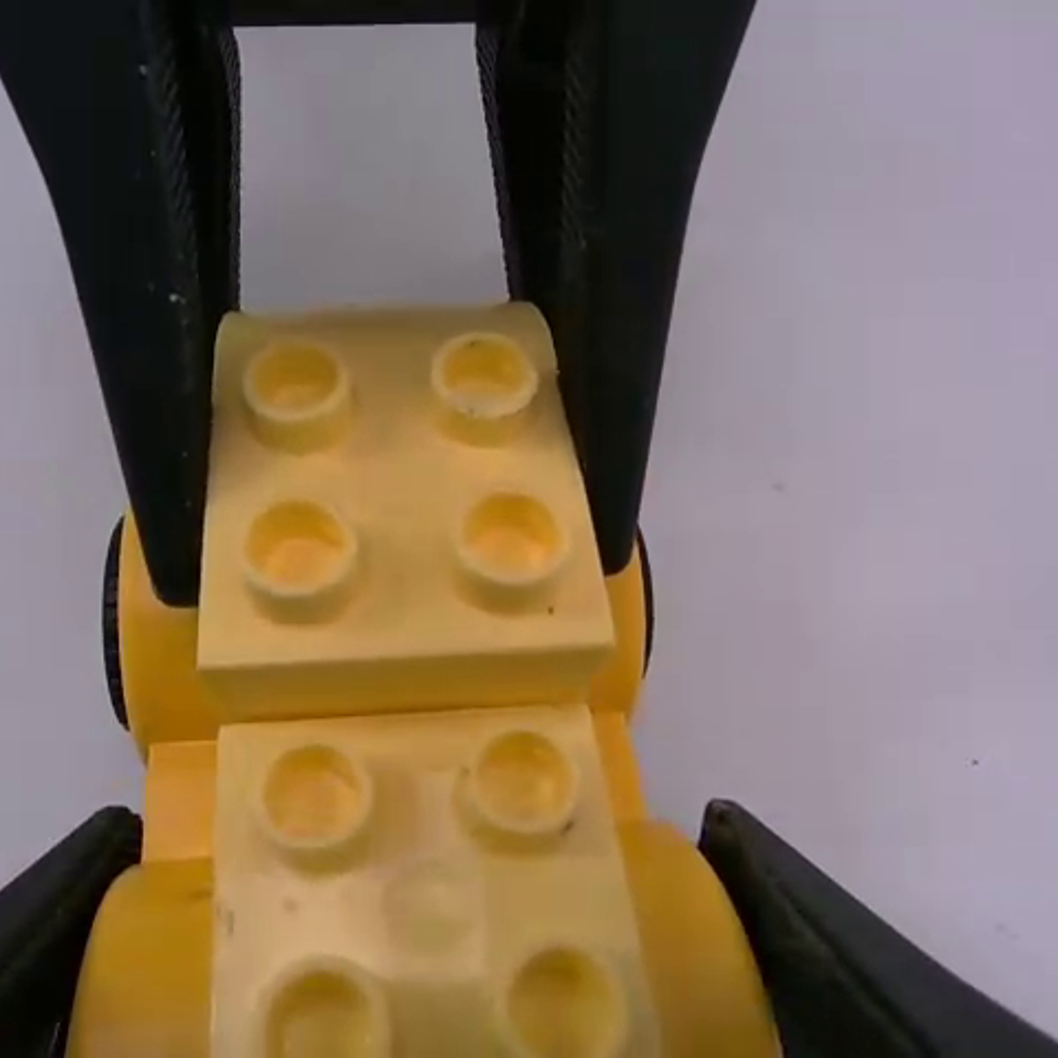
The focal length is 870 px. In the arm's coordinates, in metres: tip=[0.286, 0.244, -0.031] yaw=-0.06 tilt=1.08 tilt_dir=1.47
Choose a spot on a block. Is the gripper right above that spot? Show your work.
Block: pixel (422, 893)
Where the gripper would land: (419, 856)
Error right in the image ~ -0.001 m
Error up in the image ~ -0.011 m
Image right, in the arm's axes = (cos(yaw), sin(yaw)) = (cos(-0.06), sin(-0.06)) = (0.998, -0.060)
Image up, in the arm's axes = (-sin(yaw), cos(yaw)) = (0.060, 0.998)
Move = error right * image right + error up * image up = -0.001 * (0.998, -0.060) + (-0.011) * (0.060, 0.998) = (-0.002, -0.011) m
Target = tip + move = (0.286, 0.244) + (-0.002, -0.011) = (0.284, 0.233) m
Length of the move = sqrt((-0.002)**2 + (-0.011)**2) = 0.011 m
Lined up (within 0.02 m)? 0.011 < 0.02, so yes
